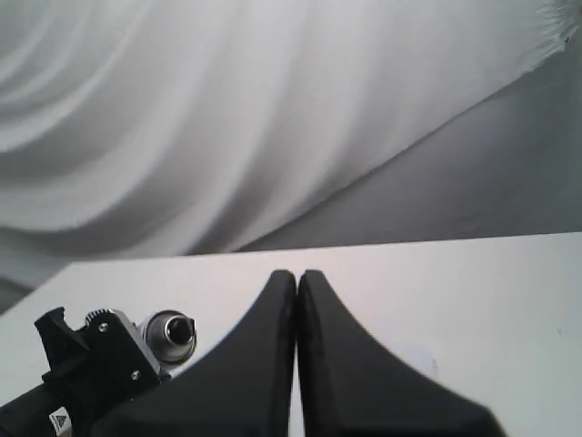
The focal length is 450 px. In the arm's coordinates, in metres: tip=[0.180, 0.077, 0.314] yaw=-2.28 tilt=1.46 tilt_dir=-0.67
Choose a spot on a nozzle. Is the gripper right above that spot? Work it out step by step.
Nozzle: at (179, 332)
Going straight down, the gripper lands: below the image
Offset right in the image ≈ -0.177 m
Offset up in the image ≈ 0.246 m
Image right, in the arm's axes = (cos(yaw), sin(yaw)) = (cos(-2.28), sin(-2.28)) = (-0.651, -0.759)
Image up, in the arm's axes = (-sin(yaw), cos(yaw)) = (0.759, -0.651)
Move = offset right · image right + offset up · image up = -0.177 · (-0.651, -0.759) + 0.246 · (0.759, -0.651) = (0.302, -0.026) m
New position = tip + move = (0.180, 0.077) + (0.302, -0.026) = (0.482, 0.051) m
Distance to move = √(0.302² + (-0.026)²) = 0.303 m
Lined up (within 0.02 m)? 0.303 ≥ 0.02, so no
